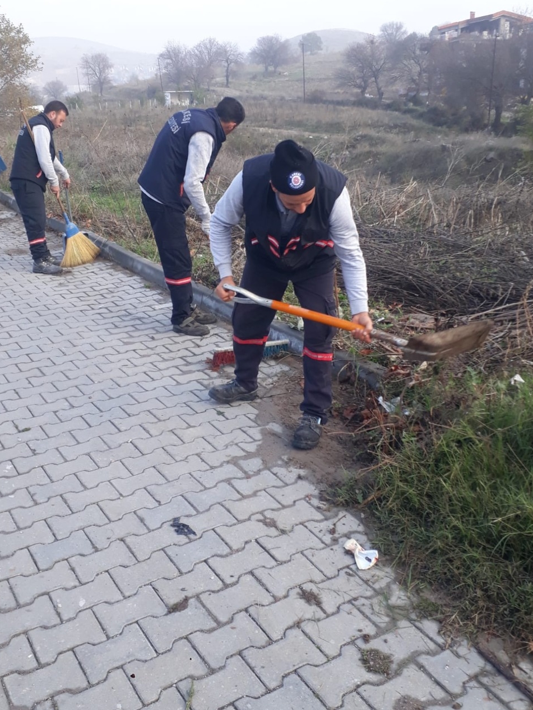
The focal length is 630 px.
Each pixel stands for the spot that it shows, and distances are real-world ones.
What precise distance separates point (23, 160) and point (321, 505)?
5.37 metres

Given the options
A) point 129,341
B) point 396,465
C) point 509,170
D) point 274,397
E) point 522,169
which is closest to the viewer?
point 396,465

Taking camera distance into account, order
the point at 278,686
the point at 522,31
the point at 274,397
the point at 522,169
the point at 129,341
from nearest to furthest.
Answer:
the point at 278,686
the point at 274,397
the point at 129,341
the point at 522,169
the point at 522,31

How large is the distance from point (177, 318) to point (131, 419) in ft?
5.15

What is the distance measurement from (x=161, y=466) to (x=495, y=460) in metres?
1.73

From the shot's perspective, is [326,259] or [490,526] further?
[326,259]

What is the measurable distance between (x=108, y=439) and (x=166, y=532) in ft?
3.10

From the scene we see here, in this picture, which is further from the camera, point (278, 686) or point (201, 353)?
point (201, 353)

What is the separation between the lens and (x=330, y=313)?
12.0 ft

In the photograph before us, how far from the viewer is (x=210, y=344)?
16.7 ft

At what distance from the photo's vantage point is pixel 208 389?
4.33m

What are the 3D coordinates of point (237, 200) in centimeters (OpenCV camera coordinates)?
(-16, -86, 347)

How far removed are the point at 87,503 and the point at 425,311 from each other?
2.96 meters

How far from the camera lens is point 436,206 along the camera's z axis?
23.3 feet

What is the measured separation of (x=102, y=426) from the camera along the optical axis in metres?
3.85

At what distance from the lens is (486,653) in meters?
2.36

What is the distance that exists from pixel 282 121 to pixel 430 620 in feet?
136

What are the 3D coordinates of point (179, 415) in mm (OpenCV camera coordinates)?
(-552, 386, 3988)

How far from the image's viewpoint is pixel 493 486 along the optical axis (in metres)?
2.87

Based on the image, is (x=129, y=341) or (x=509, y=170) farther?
(x=509, y=170)

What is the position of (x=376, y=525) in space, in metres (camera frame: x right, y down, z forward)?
(0.53, 0.82, 3.02)

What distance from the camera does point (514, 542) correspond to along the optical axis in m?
2.63

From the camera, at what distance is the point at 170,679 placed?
87.9 inches
